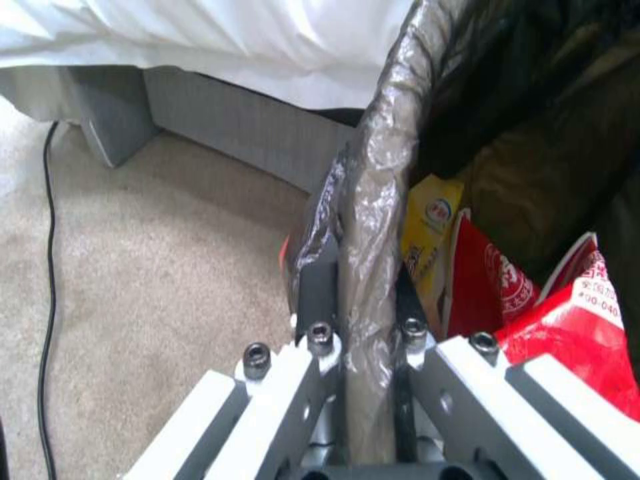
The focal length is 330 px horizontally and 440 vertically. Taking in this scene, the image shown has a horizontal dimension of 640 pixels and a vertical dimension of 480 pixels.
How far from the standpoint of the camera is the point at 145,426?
432mm

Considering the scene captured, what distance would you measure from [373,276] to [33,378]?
558mm

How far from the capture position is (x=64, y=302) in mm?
520

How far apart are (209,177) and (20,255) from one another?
334 millimetres

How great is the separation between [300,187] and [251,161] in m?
0.120

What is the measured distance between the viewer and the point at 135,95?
69.1 centimetres

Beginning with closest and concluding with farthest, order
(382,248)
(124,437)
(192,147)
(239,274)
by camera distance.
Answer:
1. (382,248)
2. (124,437)
3. (239,274)
4. (192,147)

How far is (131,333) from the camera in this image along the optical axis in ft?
1.642

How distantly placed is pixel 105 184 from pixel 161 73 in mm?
207

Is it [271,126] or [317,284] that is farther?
[271,126]

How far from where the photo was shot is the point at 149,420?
436mm

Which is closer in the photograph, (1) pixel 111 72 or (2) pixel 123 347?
(2) pixel 123 347

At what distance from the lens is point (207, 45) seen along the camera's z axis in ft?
1.248

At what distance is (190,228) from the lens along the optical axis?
0.624 m

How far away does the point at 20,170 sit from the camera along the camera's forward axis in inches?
25.76

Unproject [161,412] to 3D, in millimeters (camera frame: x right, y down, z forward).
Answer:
(-214, 174, 442)

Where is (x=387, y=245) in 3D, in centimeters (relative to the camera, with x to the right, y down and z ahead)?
(2.3, 0.1, 10.8)
